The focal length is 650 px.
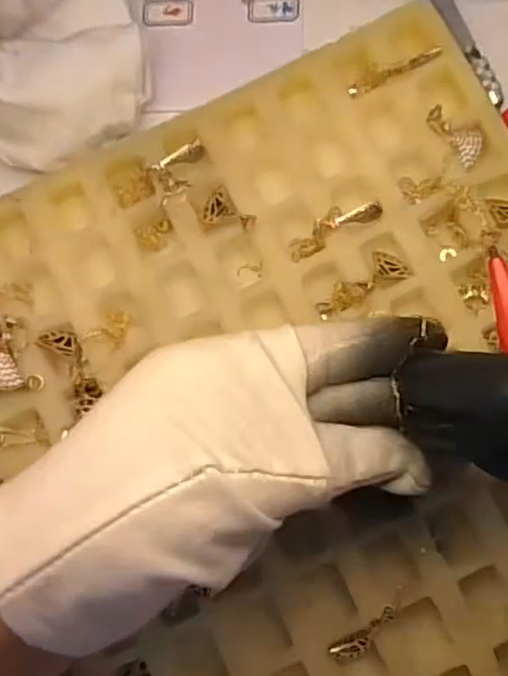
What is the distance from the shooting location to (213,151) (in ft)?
0.886

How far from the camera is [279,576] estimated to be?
0.741ft

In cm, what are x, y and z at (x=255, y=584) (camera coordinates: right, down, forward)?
(0.1, 9.0, 22.7)

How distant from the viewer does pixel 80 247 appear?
26.4 centimetres

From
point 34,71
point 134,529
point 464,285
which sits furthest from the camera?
point 34,71

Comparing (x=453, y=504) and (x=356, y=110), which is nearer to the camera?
(x=453, y=504)

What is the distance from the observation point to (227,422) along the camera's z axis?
167mm

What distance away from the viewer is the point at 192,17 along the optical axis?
30.7cm

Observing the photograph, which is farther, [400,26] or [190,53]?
[190,53]

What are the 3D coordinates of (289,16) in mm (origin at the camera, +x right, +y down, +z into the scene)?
(16, -139, 300)

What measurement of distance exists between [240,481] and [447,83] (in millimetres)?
188

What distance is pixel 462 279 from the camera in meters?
0.247

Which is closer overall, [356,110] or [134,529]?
[134,529]

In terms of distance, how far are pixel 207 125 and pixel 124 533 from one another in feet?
0.580

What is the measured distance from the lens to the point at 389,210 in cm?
25.3

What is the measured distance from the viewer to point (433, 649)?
213 mm

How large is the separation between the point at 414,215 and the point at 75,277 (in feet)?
0.437

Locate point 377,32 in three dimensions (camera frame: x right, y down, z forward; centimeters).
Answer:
(5.1, -12.2, 27.4)

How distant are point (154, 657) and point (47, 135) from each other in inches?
8.23

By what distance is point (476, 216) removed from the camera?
244mm

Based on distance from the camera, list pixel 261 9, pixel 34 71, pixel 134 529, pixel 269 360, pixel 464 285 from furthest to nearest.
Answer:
pixel 261 9
pixel 34 71
pixel 464 285
pixel 269 360
pixel 134 529

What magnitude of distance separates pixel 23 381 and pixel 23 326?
0.068ft

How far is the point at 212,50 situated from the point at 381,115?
8.5cm
